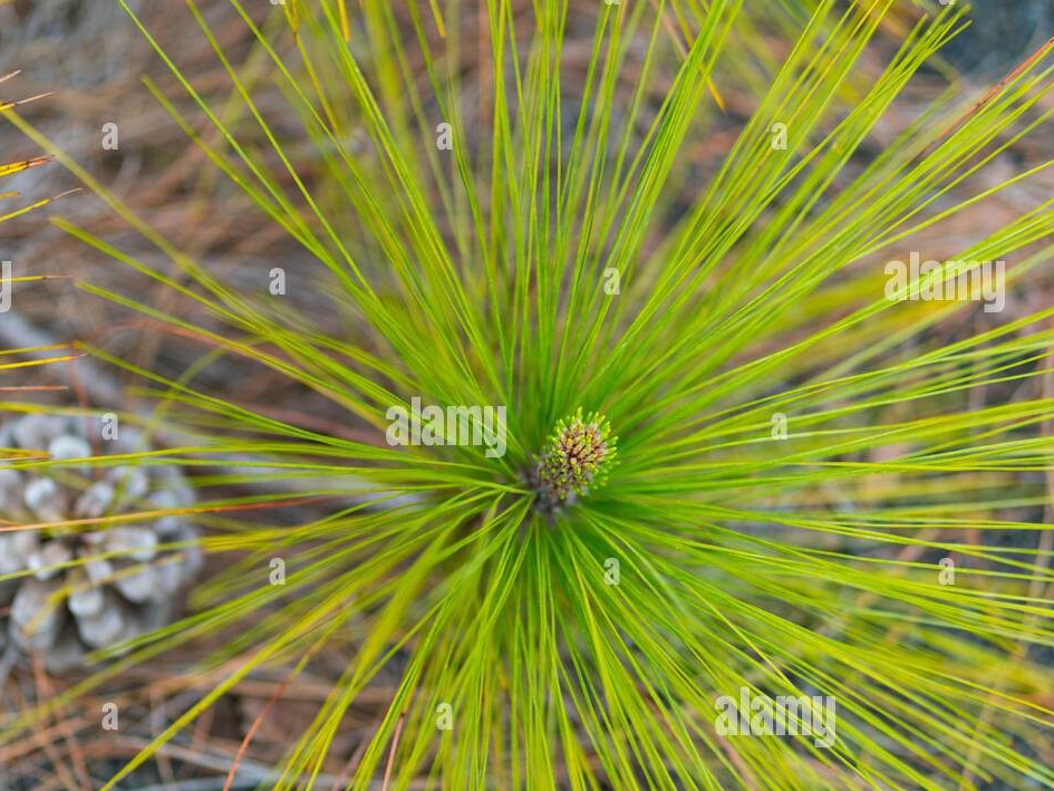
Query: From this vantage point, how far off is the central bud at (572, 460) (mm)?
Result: ~403 millimeters.
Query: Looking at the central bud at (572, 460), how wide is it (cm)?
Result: ~2.0 centimeters.
